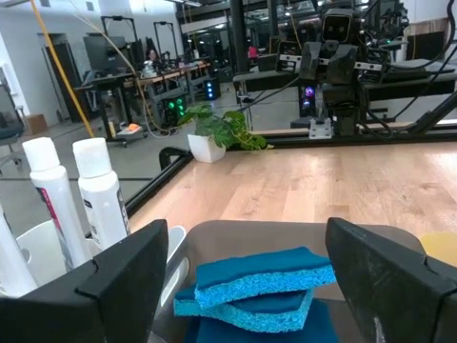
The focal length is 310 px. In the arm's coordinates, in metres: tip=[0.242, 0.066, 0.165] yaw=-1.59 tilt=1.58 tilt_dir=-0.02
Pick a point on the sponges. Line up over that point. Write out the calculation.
Sponges: pixel (257, 285)
Going straight down, the gripper lands: below the image
Offset right in the image ≈ 0.005 m
Offset up in the image ≈ 0.089 m
Image right, in the arm's axes = (cos(yaw), sin(yaw)) = (cos(-1.59), sin(-1.59)) = (-0.019, -1.000)
Image up, in the arm's axes = (-sin(yaw), cos(yaw)) = (1.000, -0.019)
Move = offset right · image right + offset up · image up = 0.005 · (-0.019, -1.000) + 0.089 · (1.000, -0.019) = (0.089, -0.007) m
Target = tip + move = (0.242, 0.066) + (0.089, -0.007) = (0.331, 0.059) m
Length of the move = √(0.089² + (-0.007)²) = 0.089 m
Lined up before moving (within 0.02 m)? 0.089 ≥ 0.02, so no
